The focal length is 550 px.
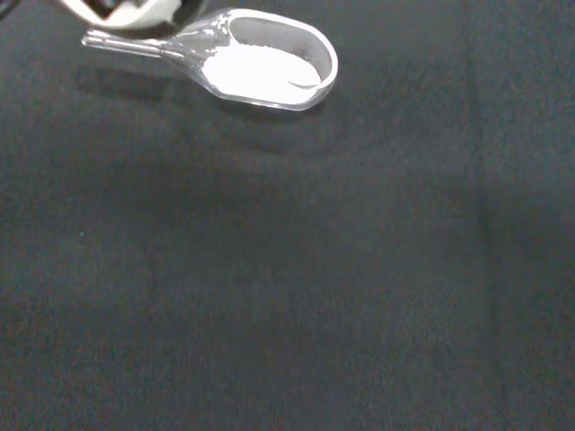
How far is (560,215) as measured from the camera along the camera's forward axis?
0.210m

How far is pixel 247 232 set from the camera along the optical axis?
0.202m

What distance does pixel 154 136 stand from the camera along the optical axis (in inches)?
8.70

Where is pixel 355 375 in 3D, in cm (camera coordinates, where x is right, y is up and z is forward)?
(2.1, -5.2, 17.9)

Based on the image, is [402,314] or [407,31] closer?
[402,314]

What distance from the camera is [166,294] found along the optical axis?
19.0 cm

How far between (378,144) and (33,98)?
0.465 feet

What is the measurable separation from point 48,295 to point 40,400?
3.4cm

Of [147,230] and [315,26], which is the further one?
[315,26]

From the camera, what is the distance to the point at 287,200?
8.21 inches

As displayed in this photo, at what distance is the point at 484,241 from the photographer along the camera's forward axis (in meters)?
0.203

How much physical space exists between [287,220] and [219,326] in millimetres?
46

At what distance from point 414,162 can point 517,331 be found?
73mm

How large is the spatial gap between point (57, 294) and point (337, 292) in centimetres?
9.6

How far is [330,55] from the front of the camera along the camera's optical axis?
0.226 meters

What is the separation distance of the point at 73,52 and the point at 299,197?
0.119 metres

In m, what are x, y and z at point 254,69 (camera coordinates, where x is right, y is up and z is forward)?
(-0.014, 0.060, 0.224)

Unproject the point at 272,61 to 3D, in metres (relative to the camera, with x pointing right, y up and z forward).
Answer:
(-0.007, 0.064, 0.225)

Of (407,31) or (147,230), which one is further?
(407,31)

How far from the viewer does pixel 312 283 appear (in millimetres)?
193

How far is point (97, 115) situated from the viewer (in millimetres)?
224
